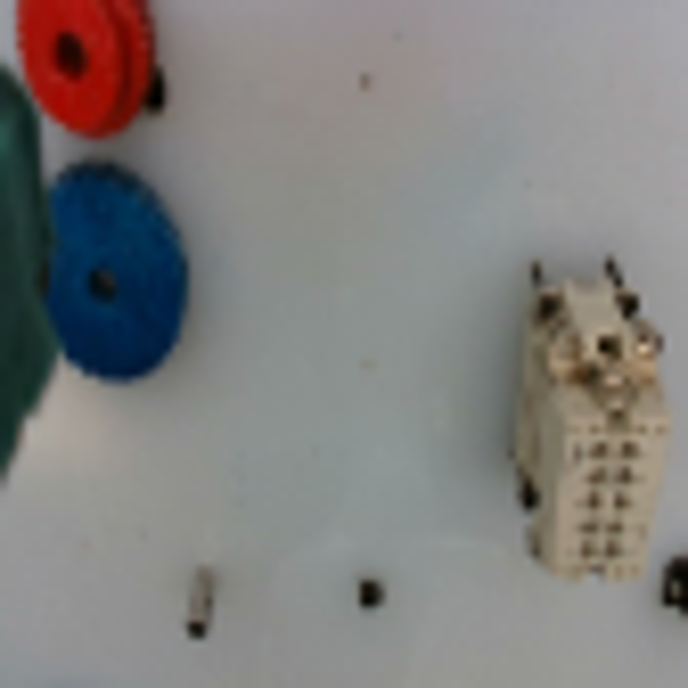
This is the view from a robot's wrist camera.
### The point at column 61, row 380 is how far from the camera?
32 centimetres

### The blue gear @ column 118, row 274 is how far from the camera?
29 centimetres

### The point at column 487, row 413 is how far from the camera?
29 centimetres

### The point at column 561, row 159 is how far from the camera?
24 centimetres

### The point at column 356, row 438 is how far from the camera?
30 centimetres

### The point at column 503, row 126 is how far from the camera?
24 centimetres

